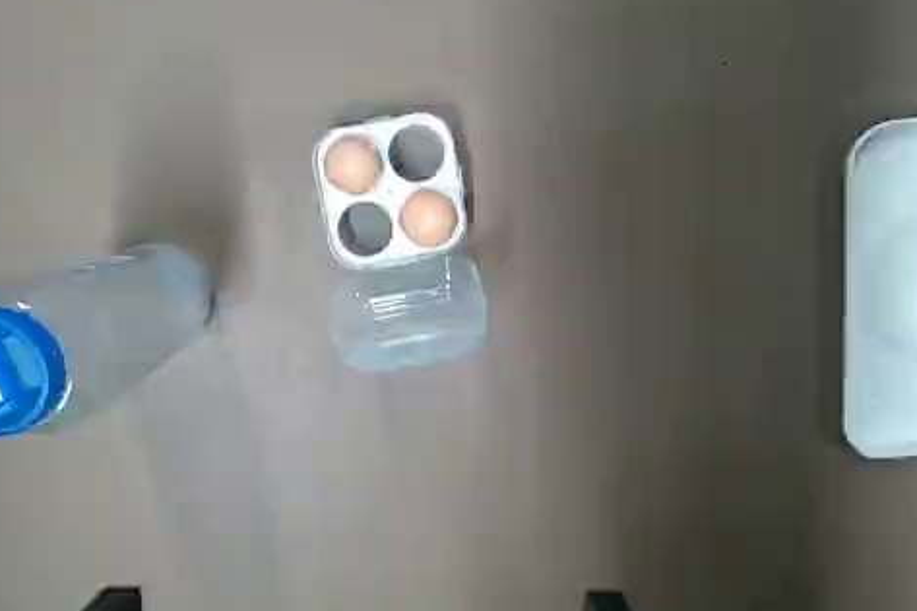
Of right or left, which half of the picture contains the bottle at pixel (41, 352)? Answer: left
Turning the camera which way, left or right, would succeed in moving the bottle at pixel (41, 352) toward the centre of the frame? Answer: left
